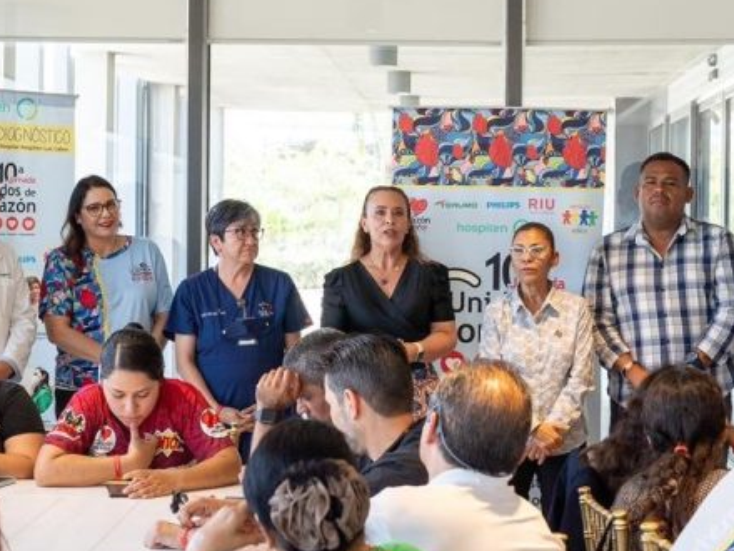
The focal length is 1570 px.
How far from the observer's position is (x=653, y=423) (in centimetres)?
379

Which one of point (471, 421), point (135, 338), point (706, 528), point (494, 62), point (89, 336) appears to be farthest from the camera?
point (494, 62)

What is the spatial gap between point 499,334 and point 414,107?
5.98 feet

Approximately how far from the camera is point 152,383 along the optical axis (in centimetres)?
452

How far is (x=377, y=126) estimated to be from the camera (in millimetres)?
8170

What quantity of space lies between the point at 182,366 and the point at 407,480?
2.75m

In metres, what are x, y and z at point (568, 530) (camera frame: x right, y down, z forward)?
(0.54, 0.68, 4.18)

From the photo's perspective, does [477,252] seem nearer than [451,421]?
No

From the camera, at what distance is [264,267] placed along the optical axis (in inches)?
240

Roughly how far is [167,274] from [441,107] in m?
1.48

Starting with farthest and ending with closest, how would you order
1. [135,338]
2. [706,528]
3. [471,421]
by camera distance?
[135,338], [471,421], [706,528]

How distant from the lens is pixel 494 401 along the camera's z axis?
2975mm

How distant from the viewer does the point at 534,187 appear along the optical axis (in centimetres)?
722

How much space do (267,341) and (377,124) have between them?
2.40 metres

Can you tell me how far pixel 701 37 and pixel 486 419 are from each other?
531 centimetres

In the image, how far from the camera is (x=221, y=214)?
6100 mm

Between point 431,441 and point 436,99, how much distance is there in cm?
507

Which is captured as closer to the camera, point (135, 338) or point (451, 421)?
point (451, 421)

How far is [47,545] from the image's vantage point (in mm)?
3513

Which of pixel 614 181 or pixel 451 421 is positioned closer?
pixel 451 421

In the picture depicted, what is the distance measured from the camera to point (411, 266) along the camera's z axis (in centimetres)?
626

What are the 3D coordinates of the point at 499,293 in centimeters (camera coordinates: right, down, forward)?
(54, 7, 642)

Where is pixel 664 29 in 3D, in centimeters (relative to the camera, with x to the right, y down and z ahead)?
(148, -122, 784)
